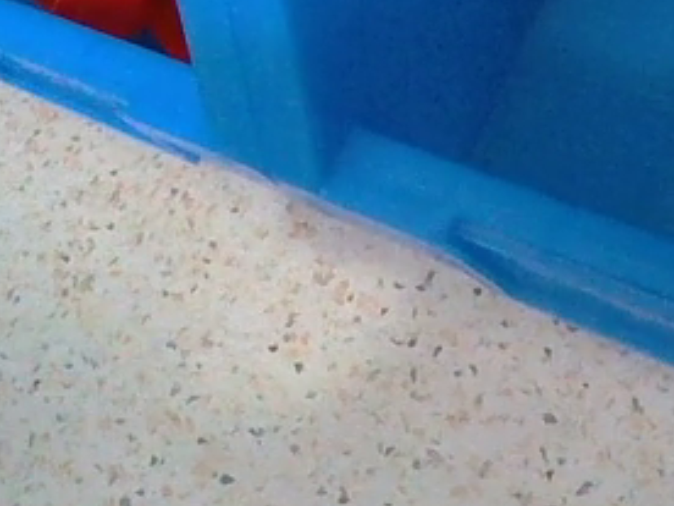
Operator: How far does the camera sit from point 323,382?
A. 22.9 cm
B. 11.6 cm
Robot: A.
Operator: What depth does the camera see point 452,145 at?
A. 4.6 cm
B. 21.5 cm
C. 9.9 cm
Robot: B.
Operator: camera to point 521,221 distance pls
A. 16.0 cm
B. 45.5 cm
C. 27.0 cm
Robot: A.
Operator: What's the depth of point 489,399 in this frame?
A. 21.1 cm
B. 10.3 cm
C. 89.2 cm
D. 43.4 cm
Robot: A.
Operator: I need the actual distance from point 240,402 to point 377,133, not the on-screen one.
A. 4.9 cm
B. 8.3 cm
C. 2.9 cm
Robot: B.
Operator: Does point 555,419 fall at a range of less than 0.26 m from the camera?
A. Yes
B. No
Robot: A.
